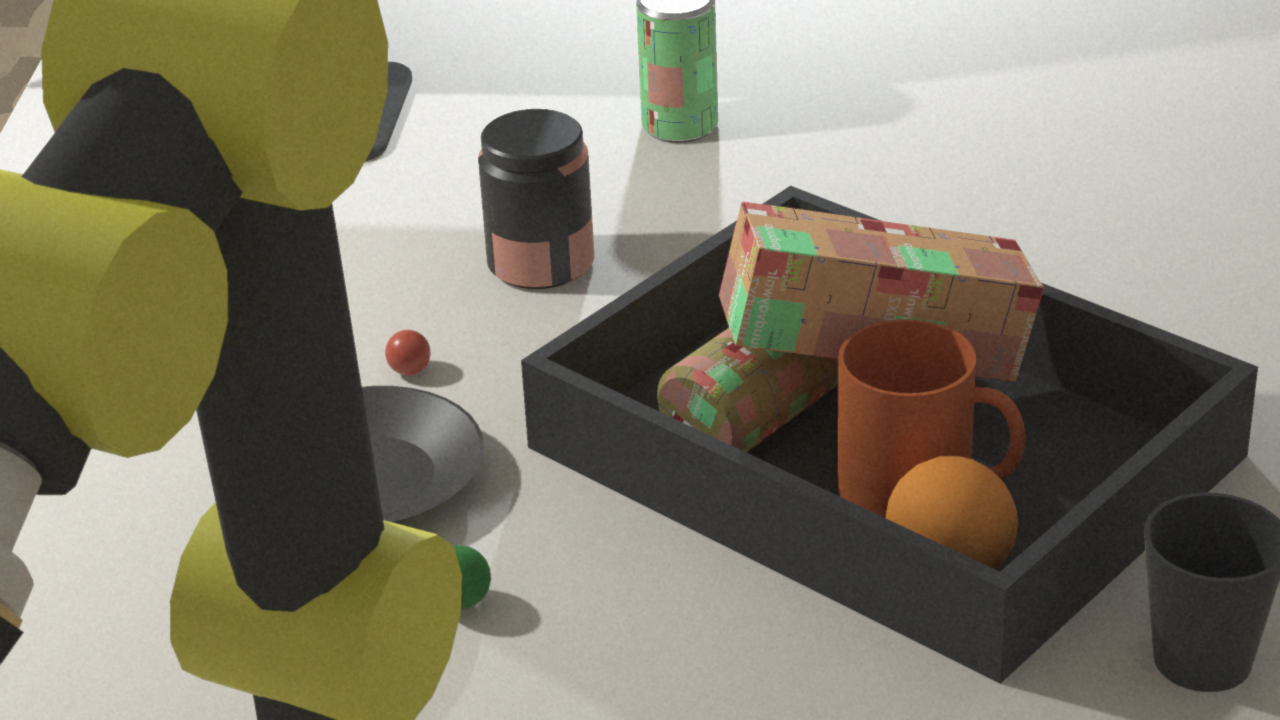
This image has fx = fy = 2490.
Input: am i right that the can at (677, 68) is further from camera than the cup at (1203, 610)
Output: Yes.
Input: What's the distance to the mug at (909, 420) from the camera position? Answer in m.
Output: 1.61 m.
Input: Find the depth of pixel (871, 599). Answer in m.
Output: 1.58 m.
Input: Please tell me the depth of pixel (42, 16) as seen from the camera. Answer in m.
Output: 4.35 m.
